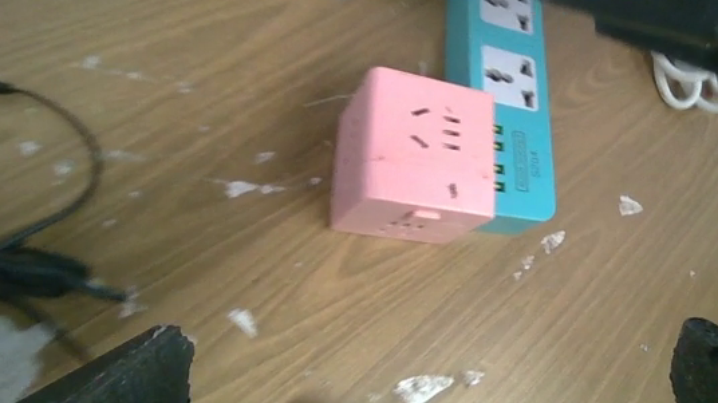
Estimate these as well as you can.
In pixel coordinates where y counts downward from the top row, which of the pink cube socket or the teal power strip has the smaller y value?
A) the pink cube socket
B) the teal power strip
B
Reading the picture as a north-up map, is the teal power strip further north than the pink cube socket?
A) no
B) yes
B
